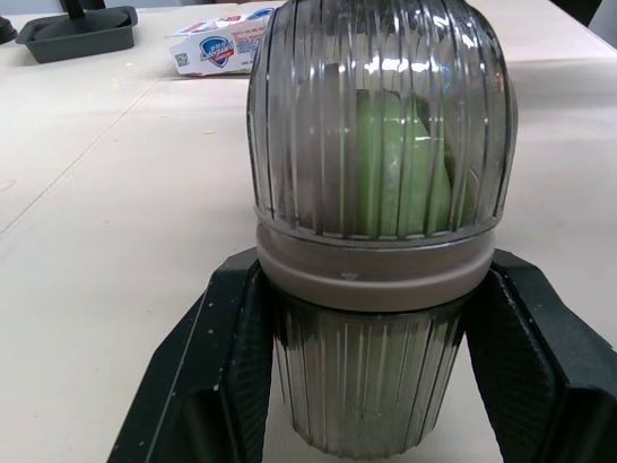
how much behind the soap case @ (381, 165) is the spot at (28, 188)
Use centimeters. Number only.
20.3

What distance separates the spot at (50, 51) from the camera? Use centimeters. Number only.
46.2

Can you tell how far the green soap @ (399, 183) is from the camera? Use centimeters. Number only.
6.4

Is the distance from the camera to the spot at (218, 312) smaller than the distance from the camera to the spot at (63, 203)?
Yes

